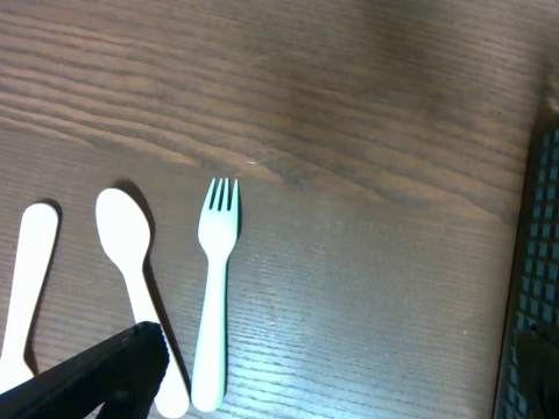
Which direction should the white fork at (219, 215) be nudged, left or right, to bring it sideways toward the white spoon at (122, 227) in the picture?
left

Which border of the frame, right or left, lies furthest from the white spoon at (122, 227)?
right

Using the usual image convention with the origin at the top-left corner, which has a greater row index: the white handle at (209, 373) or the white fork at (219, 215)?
the white handle

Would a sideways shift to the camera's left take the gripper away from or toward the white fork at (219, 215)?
toward

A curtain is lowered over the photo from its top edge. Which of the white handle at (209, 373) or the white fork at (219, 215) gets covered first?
the white fork

